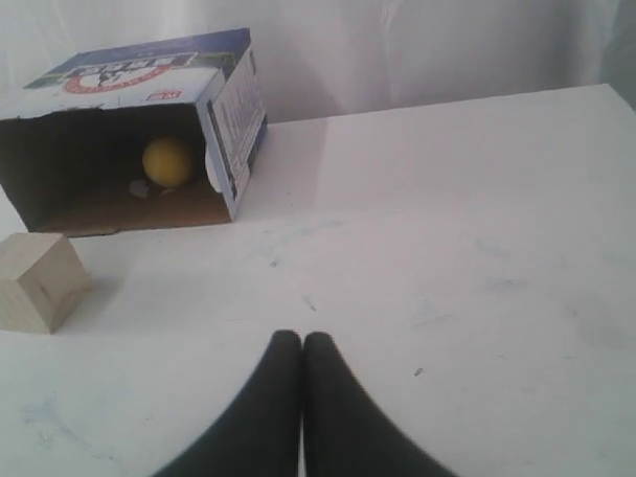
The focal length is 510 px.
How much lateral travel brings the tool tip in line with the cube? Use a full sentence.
The off-center distance of the cube from the gripper centerline is 8.5 inches to the left.
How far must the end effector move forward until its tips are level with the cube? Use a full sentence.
In the pointing direction, the distance still to close between the jaws and the cube is 11.0 inches.
